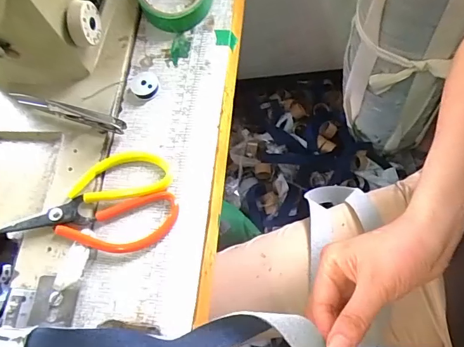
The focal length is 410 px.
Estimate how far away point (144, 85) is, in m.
0.398
